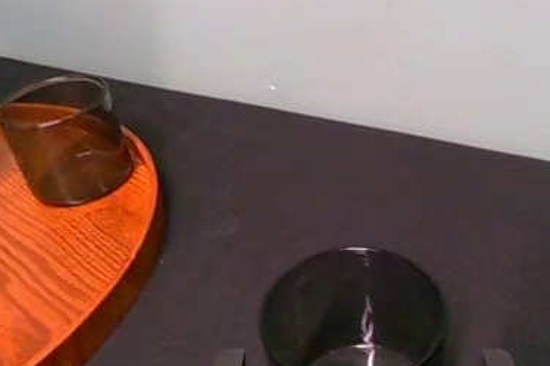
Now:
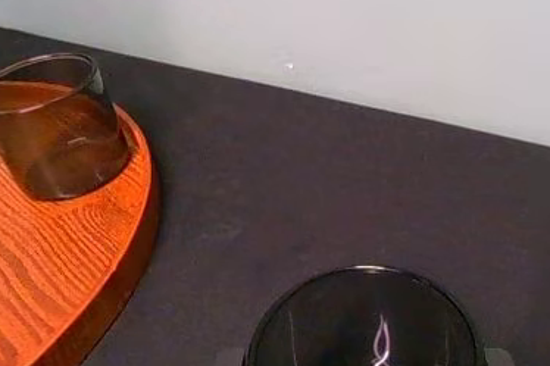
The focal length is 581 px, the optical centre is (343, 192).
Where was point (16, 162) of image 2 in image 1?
[32, 172]
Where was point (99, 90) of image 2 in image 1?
[108, 108]
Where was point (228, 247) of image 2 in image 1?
[228, 241]
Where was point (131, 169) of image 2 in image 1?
[135, 178]
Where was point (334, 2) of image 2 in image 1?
[313, 30]
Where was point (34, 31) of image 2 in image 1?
[28, 59]
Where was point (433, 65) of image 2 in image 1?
[400, 84]
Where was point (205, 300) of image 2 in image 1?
[211, 284]
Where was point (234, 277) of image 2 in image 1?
[235, 264]
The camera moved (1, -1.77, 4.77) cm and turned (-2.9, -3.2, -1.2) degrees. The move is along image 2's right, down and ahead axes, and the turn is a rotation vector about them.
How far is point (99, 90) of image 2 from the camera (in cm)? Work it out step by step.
Same point in image 1: (108, 108)
Lens distortion: small
Corrected for the turn = (108, 108) rotated by (2.9, 3.2, 1.2) degrees = (145, 75)
Parallax in x = 145 - 99 = 46 px
Pixels from centre = 145 - 343 = -198 px
Depth = (focal length * move right - pixels from centre * move ahead) / parallax = (581 * 1 - (-198) * 4.77) / 46 = (581 - (-944.46)) / 46 = 1525.46 / 46 = 33.2 cm
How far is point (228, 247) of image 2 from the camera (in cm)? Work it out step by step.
Same point in image 1: (228, 241)
Lens distortion: small
Corrected for the turn = (228, 241) rotated by (2.9, 3.2, 1.2) degrees = (261, 209)
Parallax in y = 209 - 247 = -38 px
Pixels from centre = 209 - 192 = 17 px
Depth = (focal length * move down - pixels from centre * move ahead) / parallax = (581 * (-1.77) - 17 * 4.77) / (-38) = (-1028.37 - 81.09) / (-38) = -1109.46 / (-38) = 29.2 cm
